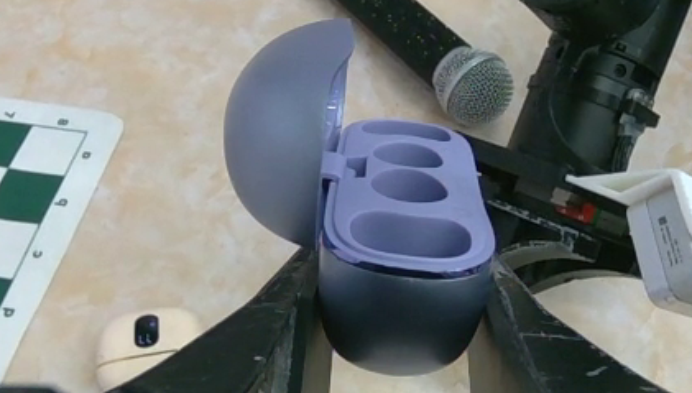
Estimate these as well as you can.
The camera is separated from the surface at 242,254 by 0.426 meters.
In this image, the surface at 689,101 is behind the surface at 490,171 by roughly 0.177 meters.
From where the picture was taken, the surface at 4,308 is about 0.403 meters away.
The range from the camera to the surface at 373,244 is 0.110 meters.
